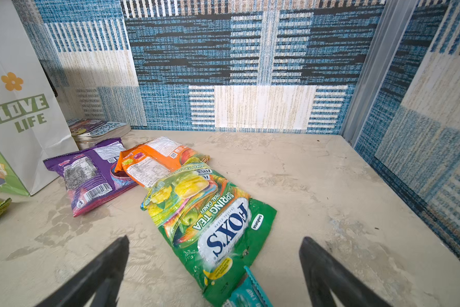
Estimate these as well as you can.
Out of the orange packet at (157,157) and the Spring Tea packet at (214,224), the one positioned farther from the gripper's fingertips is the orange packet.
To place the orange packet at (157,157) at the teal packet at (248,295), the robot would have to move it horizontally to the right in the image.
In this shot, the vertical image direction of the teal packet at (248,295) with respect to the Spring Tea packet at (214,224) is down.
the depth move for the teal packet at (248,295) to reach the orange packet at (157,157), relative to the camera, is farther
